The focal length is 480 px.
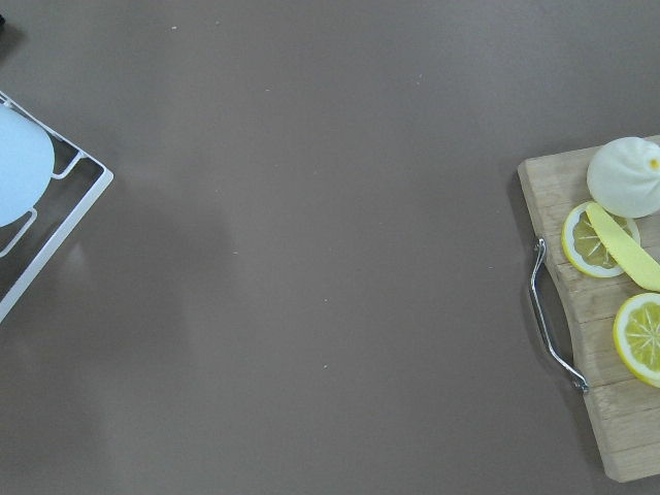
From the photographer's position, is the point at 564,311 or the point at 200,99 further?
the point at 200,99

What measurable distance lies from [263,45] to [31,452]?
355mm

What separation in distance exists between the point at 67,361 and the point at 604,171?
40.8cm

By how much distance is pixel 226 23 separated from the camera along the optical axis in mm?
407

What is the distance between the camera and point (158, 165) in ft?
1.243

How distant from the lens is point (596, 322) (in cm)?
34.4

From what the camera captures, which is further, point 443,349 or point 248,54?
point 248,54

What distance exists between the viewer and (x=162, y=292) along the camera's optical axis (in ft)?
1.173

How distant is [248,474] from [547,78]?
38.9cm

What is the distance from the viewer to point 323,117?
39.0 centimetres

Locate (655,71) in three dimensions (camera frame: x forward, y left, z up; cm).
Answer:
(40.6, -27.7, 15.2)

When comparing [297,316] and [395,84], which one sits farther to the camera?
[395,84]

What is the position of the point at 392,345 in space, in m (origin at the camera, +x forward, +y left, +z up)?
(0.352, -0.045, -0.070)

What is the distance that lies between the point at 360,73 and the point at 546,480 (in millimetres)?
339

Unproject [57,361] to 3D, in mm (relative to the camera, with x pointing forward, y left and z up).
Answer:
(346, 197, -80)

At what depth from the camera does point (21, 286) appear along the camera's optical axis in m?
0.355

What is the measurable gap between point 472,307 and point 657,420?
0.145 m

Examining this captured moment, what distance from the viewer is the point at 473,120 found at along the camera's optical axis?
0.393 m

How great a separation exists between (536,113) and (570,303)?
0.158m

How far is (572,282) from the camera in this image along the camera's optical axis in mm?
349

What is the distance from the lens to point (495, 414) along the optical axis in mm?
344
